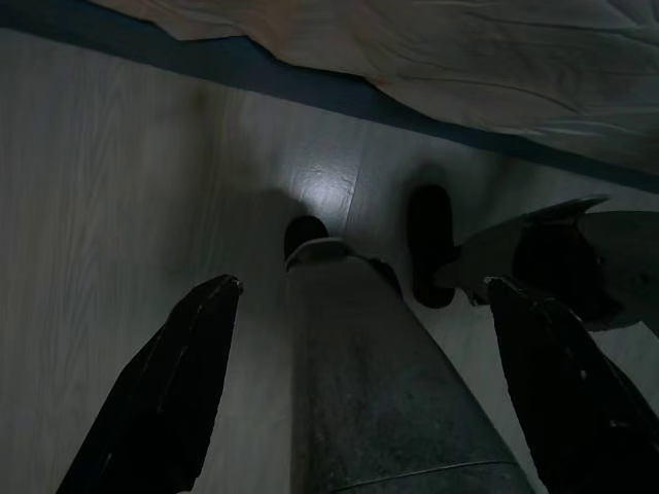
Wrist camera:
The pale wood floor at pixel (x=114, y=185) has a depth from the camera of five hundred seventy-two millimetres.
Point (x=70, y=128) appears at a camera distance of five hundred fifty-three millimetres.
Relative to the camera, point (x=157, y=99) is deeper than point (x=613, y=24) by three hundred fifty-eight millimetres.
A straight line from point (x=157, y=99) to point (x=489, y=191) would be four hundred eighty-nine millimetres long.
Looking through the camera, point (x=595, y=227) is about two hundred ninety-three millimetres away.
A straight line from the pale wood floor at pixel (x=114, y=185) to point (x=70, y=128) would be ninety-one millimetres long.
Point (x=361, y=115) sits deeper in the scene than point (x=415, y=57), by three hundred six millimetres.
